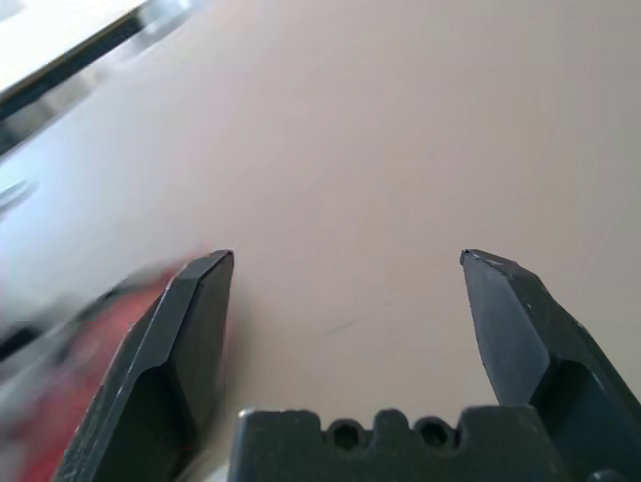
Operator: How much distance lies between the surface at column 603, row 371 and the surface at column 414, row 380, point to point?
Robot: 20.6 centimeters
Operator: How much distance lies between the surface at column 141, row 305 and the surface at column 369, row 410, point to point?
Robot: 23.1 centimeters
Operator: How much distance lies between the surface at column 541, row 366 and the surface at column 226, row 435, point to point?
Robot: 25.7 centimeters
Operator: What's the camera's distance to the surface at column 414, row 380?
Robot: 26.6 centimeters
Operator: camera to the surface at column 141, row 305 distance pls
Robot: 36.6 centimeters
Operator: Say the depth of the surface at column 603, row 371.
Robot: 7.3 centimeters
Operator: the surface at column 226, row 435 or the surface at column 50, row 364 nearer to camera
Robot: the surface at column 226, row 435
